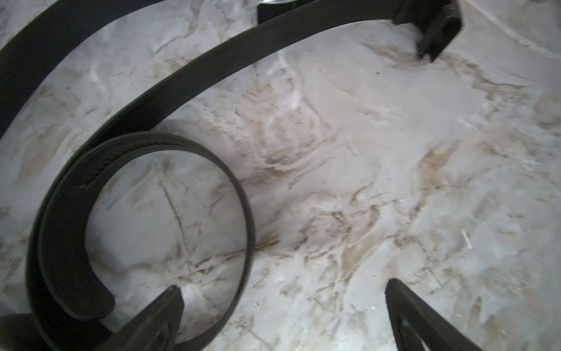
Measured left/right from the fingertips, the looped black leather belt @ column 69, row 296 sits 149 millimetres to the left.
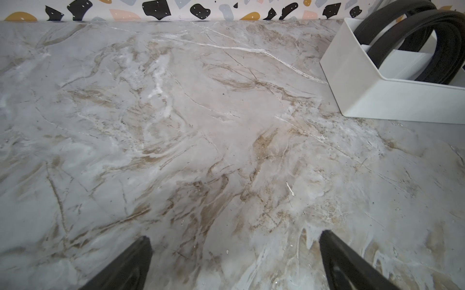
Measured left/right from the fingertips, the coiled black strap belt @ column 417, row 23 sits 264 millimetres to the right.
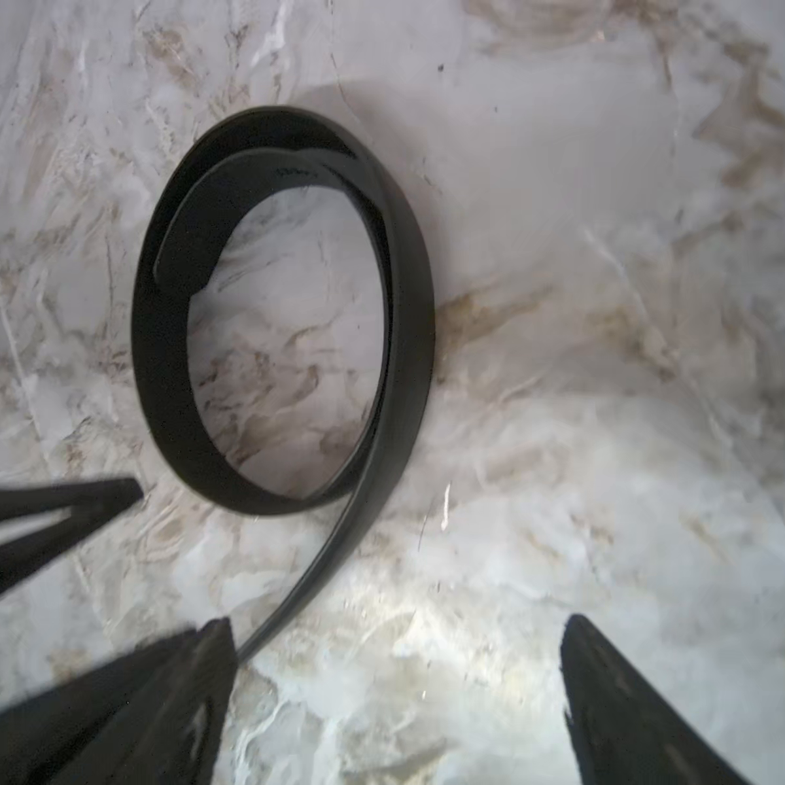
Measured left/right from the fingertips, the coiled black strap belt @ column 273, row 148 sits 60 millimetres to the left.
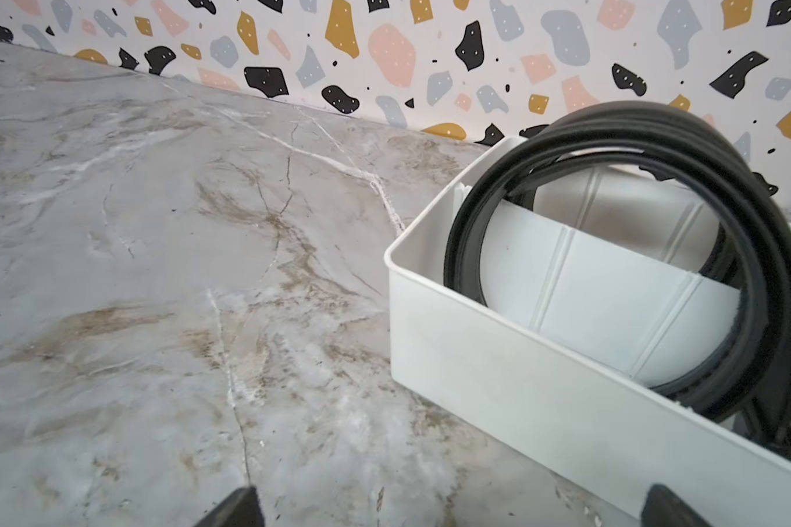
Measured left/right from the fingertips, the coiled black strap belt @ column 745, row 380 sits 118 millimetres to the right.
